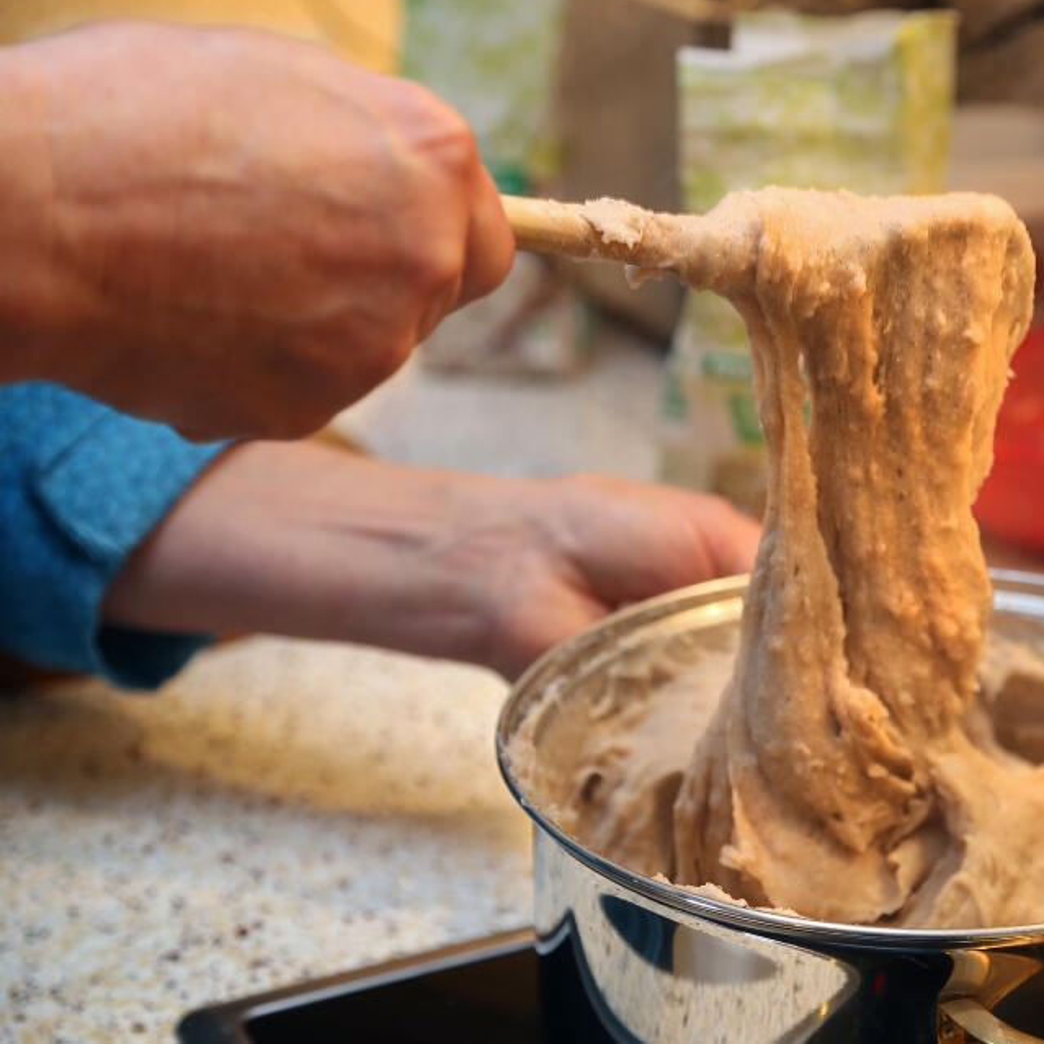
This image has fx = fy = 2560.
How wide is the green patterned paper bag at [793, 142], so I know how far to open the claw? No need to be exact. I'd say 10 cm.
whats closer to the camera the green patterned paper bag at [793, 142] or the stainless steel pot Should be the stainless steel pot.
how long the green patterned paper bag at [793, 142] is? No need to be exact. Around 19 cm long.
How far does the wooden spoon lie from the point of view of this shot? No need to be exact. Maybe 66 cm.
